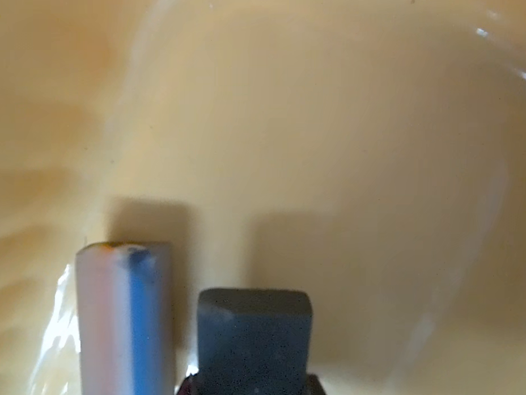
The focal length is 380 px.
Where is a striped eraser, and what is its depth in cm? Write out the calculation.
Pixel: (123, 273)
Edges: (80, 339), (170, 336)
Span in the image = √((170 − 80)² + (339 − 336)²) = 90 px
Actual span ≈ 2.2 cm
Distance = focal length × actual span / span in the image = 380 × 2.2 / 90 = 9.3 cm
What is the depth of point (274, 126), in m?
0.096
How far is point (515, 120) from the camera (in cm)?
9.1
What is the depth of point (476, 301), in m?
0.099
